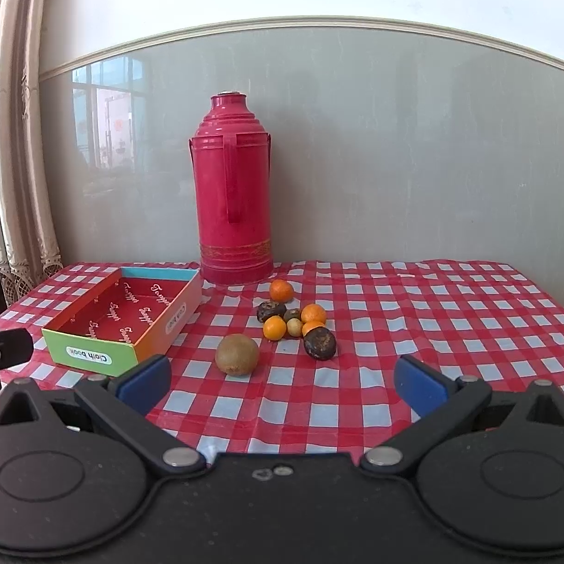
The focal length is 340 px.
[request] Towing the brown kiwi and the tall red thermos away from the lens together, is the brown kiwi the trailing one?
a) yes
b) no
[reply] a
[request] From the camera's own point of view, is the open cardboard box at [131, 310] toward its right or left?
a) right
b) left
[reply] b
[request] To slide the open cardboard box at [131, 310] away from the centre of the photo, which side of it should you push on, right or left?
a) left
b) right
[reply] b
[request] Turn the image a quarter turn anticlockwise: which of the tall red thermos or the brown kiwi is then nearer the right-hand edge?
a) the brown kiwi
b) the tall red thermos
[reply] a
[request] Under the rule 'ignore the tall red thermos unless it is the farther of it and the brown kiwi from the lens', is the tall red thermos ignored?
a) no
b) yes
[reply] a
